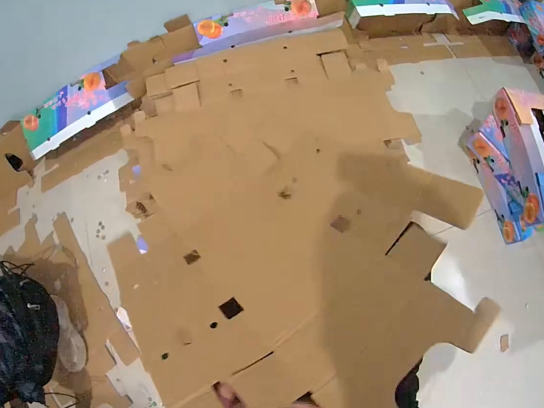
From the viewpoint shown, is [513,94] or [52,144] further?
[52,144]

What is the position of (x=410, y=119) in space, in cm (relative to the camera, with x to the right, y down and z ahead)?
(45.8, -28.8, 89.2)

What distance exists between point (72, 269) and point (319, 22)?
122.0 cm

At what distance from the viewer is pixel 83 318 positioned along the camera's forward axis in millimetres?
824

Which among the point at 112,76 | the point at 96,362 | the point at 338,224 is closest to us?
the point at 338,224

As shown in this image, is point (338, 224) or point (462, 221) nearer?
point (462, 221)

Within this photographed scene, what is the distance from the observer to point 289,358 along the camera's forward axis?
0.369 meters

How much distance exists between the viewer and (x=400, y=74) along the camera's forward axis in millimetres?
933

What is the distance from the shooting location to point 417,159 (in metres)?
0.853

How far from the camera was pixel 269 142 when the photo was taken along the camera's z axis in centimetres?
78.7

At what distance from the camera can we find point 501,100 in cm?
64.5

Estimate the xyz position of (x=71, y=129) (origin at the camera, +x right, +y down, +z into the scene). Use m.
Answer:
(-0.699, -0.271, 0.846)

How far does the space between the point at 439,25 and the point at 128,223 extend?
4.884ft

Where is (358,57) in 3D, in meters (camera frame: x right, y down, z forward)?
(0.297, -0.514, 0.923)

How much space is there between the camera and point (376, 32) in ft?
3.162

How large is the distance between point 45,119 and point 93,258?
1.770ft

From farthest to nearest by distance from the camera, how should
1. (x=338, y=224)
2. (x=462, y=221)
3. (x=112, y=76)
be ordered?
(x=112, y=76), (x=338, y=224), (x=462, y=221)

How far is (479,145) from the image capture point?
0.738 metres

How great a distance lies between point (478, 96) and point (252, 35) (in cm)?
96.0

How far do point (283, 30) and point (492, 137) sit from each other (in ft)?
2.430

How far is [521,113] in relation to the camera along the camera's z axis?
576 mm

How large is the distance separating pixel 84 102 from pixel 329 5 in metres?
0.879

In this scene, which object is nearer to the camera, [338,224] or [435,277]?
[338,224]
